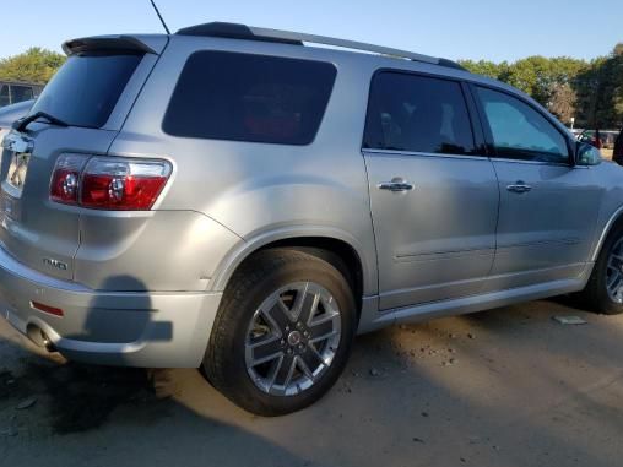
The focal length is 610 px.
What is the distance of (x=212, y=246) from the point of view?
8.85ft

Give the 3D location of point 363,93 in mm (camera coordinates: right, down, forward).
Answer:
(281, -753, 3285)

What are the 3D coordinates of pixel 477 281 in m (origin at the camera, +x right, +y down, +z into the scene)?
(1.05, 0.30, 3.85)

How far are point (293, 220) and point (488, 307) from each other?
69.3 inches

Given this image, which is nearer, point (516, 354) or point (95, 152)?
point (95, 152)

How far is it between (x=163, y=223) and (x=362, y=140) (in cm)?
117

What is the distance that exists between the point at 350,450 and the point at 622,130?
28.1 ft

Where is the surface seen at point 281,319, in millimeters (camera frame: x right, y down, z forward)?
(-147, 420, 3009)

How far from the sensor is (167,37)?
9.45 ft

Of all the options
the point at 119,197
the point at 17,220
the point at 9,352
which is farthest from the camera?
the point at 9,352

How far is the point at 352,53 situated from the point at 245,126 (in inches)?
33.5

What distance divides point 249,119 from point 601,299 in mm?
3318

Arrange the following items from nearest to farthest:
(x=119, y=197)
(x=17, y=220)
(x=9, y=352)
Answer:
1. (x=119, y=197)
2. (x=17, y=220)
3. (x=9, y=352)

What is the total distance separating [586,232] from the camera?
4.44 metres

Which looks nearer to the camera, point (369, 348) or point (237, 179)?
point (237, 179)

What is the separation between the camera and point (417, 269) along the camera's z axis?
3.47 m

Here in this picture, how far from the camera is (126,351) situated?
8.84 ft

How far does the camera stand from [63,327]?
2.71m

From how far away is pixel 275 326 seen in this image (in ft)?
9.81

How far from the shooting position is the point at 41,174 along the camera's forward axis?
287 cm

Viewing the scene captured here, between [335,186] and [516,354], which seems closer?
[335,186]

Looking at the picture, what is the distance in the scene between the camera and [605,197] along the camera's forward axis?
4.52 meters

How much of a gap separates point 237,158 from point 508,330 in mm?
2648
